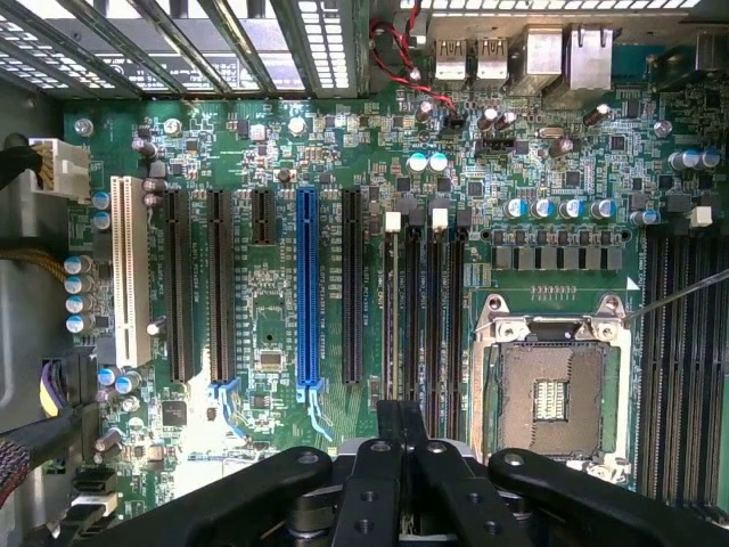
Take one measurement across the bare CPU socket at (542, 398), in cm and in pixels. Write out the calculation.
Real size ≈ 4.9 cm
Edge pixels: (500, 397), (600, 400)
Apparent size = √((600 − 500)² + (400 − 397)²) = 100 px
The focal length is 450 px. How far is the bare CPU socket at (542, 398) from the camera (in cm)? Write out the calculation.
Distance from the camera = focal length × real size / apparent size = 450 × 4.9 / 100 = 22.1 cm
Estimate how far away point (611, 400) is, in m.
0.21
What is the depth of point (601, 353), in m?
0.21
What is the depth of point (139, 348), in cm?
20.3
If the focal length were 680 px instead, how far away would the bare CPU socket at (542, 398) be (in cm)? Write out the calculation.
Distance from the camera = focal length × real size / apparent size = 680 × 4.9 / 100 = 33.3 cm
